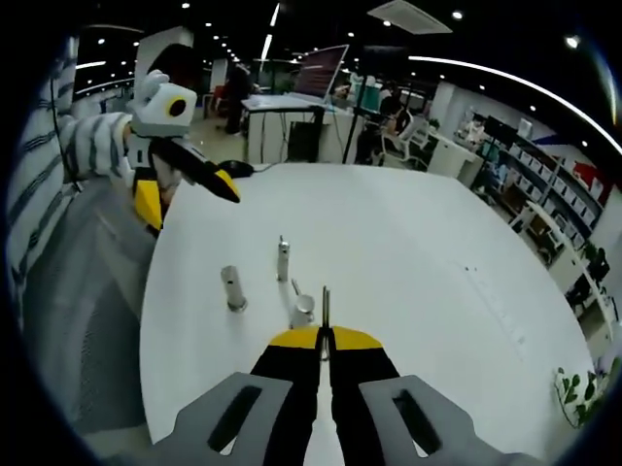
Depth estimate for the spot at (260, 70), please. Report lengths in millimetres. Format: JSON
Answer:
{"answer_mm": 3686}
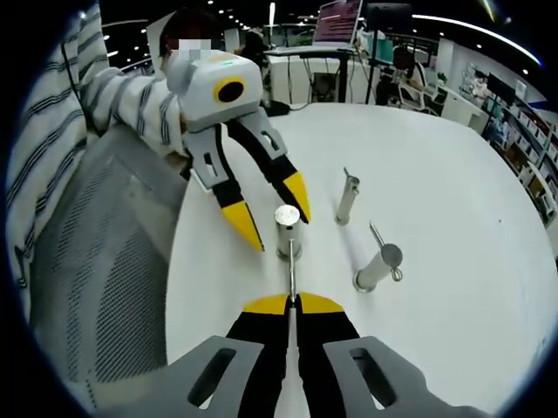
Depth estimate for the spot at (219, 238), please. Report lengths in millimetres. Format: JSON
Answer:
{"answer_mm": 206}
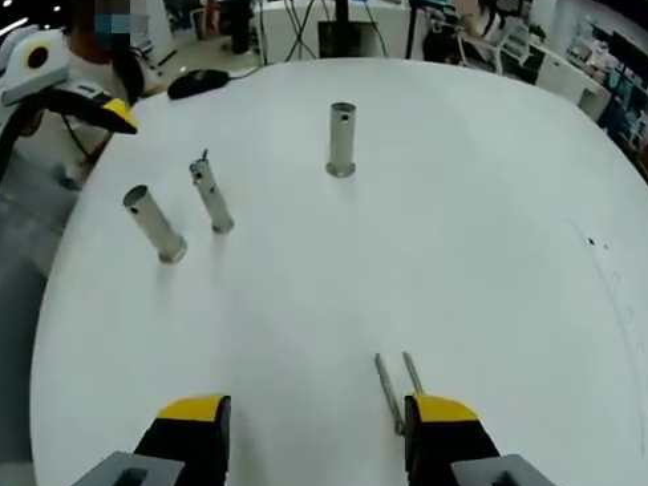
Depth estimate for the spot at (501, 165), please. Report lengths in millimetres. Format: JSON
Answer:
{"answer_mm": 271}
